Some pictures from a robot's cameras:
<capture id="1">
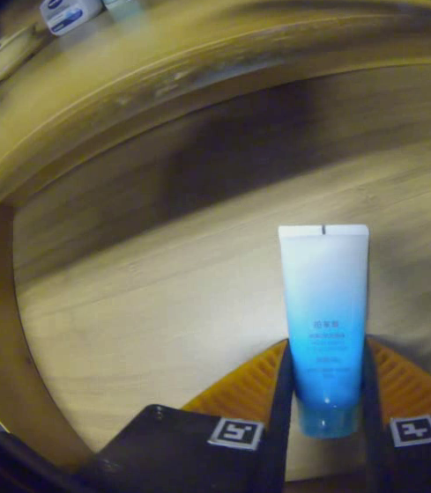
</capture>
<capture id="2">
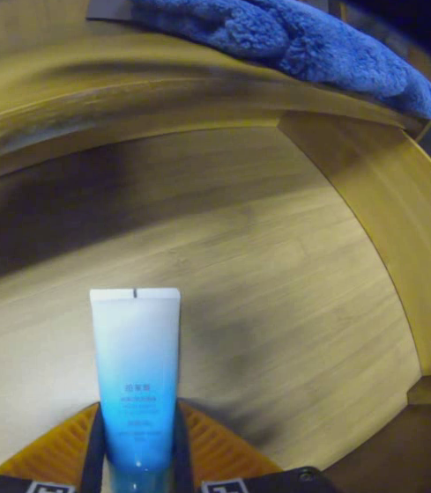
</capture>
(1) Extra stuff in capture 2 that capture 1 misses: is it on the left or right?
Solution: right
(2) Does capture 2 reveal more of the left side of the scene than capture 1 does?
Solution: no
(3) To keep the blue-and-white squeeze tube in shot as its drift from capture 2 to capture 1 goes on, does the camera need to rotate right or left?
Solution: right
